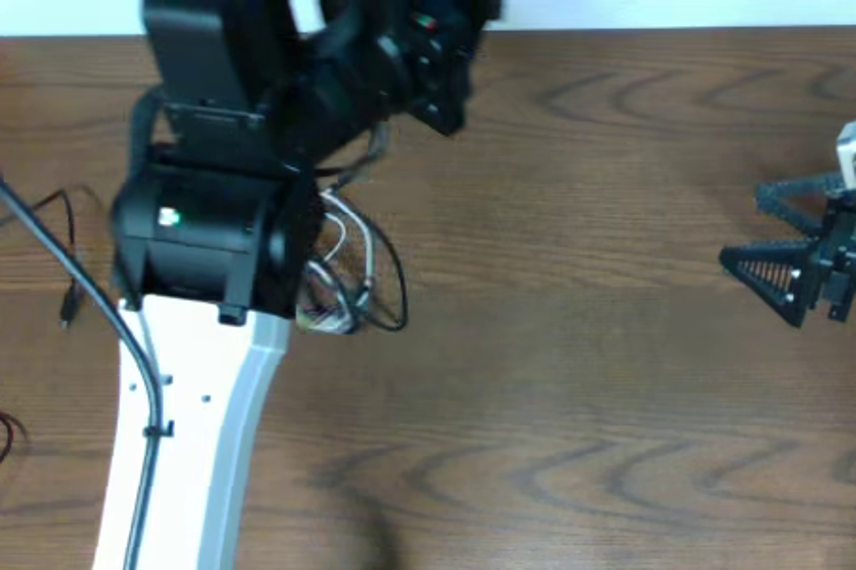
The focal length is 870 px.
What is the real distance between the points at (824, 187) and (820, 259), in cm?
12.3
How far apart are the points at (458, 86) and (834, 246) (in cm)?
28.5
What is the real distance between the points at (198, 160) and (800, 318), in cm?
42.2
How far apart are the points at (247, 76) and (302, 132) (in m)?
0.056
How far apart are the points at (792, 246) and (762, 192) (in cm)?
11.6
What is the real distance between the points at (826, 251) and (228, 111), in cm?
40.3
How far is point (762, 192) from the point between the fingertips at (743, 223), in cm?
4.8
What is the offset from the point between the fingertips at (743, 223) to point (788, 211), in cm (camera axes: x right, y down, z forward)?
4.5, -1.4, 3.0
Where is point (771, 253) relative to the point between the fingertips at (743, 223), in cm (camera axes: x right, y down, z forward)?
0.6, 3.1, -6.4
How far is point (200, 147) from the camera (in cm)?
41.9
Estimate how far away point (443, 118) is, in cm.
49.4
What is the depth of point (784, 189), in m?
0.715
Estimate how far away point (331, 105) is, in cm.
45.2
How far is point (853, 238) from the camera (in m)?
0.620
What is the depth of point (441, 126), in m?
0.501
